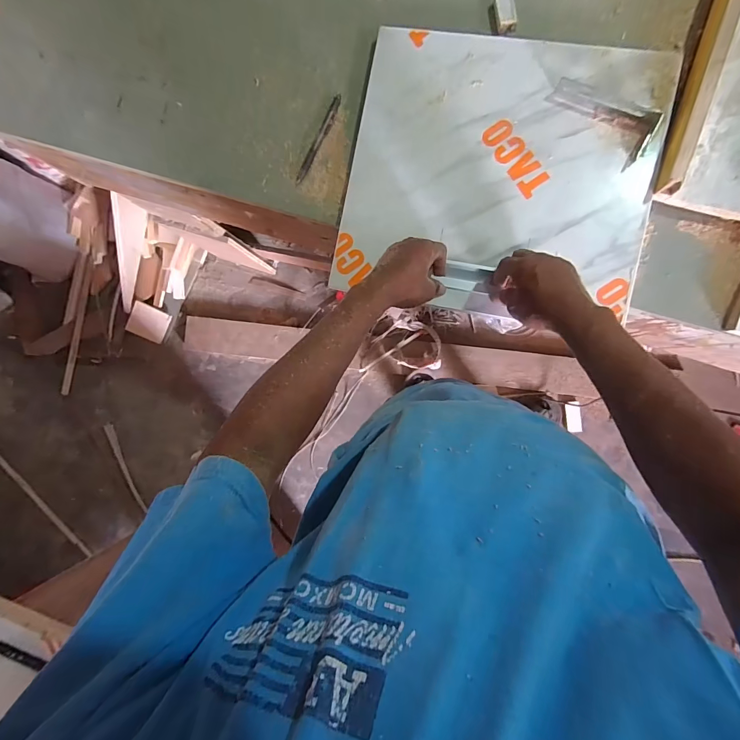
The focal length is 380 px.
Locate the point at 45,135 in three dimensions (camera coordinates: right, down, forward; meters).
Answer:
(-0.586, -0.424, 0.687)

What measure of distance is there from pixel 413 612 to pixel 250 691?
77 millimetres

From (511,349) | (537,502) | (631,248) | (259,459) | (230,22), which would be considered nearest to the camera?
(537,502)

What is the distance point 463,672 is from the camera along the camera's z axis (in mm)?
165

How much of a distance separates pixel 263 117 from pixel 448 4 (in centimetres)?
32.4

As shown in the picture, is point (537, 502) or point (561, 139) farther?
point (561, 139)

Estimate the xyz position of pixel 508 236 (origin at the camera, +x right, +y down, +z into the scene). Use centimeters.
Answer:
(19.3, -18.6, 53.0)

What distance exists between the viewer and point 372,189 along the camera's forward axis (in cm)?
55.6

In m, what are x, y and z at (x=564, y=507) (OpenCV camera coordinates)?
(0.136, 0.096, 0.266)

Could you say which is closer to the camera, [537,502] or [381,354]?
[537,502]

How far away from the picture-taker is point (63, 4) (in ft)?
2.179

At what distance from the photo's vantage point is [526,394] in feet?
4.326

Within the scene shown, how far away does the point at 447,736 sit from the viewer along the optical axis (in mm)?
146

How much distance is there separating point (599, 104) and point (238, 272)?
4.145 ft

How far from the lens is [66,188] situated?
4.647ft

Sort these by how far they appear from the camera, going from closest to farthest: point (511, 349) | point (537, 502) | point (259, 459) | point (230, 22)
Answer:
point (537, 502) < point (259, 459) < point (230, 22) < point (511, 349)

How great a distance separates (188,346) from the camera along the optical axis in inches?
59.38

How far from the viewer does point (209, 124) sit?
0.611 metres

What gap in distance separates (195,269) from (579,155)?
4.565ft

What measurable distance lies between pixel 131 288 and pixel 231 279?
1.210 ft

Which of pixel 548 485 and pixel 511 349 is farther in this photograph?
pixel 511 349

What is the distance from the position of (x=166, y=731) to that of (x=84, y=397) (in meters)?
1.830

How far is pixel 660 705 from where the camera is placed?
0.162 metres
